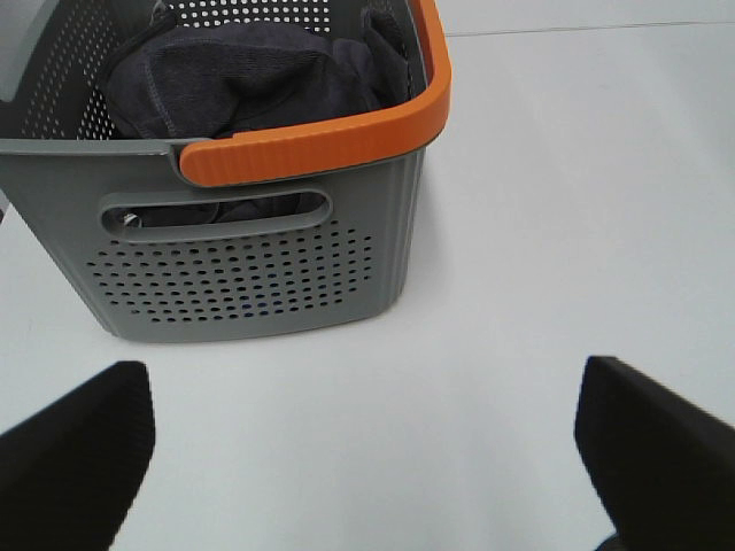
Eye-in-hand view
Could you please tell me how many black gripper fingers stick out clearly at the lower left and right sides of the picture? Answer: There are two black gripper fingers, one on each side.
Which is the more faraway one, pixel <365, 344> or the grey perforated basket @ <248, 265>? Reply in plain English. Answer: Ranking pixel <365, 344> and the grey perforated basket @ <248, 265> by depth, the farther comes out as pixel <365, 344>.
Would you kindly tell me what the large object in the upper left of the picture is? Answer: It is a grey plastic basket with small holes and an orange part along its rim.
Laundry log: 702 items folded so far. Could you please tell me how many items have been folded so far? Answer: So far, 702 items have been folded.
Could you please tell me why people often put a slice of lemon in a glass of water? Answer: People often add lemon to give the water a fresh, slightly sour taste.
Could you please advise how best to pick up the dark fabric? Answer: Pinch a raised fold and lift gently.
